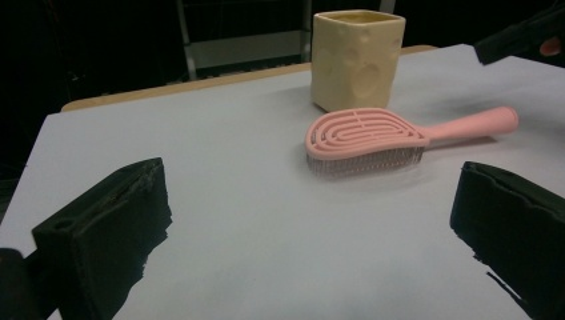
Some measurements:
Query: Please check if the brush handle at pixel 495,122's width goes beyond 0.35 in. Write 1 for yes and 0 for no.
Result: 1
